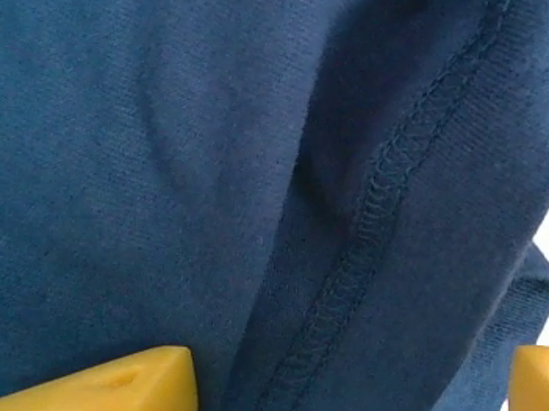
From where the camera sits, does the spot at (255, 343) lie nearer than the spot at (548, 147)? Reply YES or NO. NO.
what's the real distance the spot at (255, 343) to the spot at (548, 147)
Tell me briefly. My estimate is 5.0 cm.
So how far away from us is the spot at (404, 146) in this picture? Tell me briefly. The camera is 8.1 cm from the spot at (404, 146).
How far off is the spot at (398, 291) from the spot at (7, 239)? Tell me briefly. My estimate is 5.3 cm.
What's the z-distance of the spot at (77, 224) from the camera? Tell me briefly. Approximately 8.7 cm.
Checking: how far is the spot at (398, 291) from my camera right now? Tell me briefly. Close to 8.8 cm.
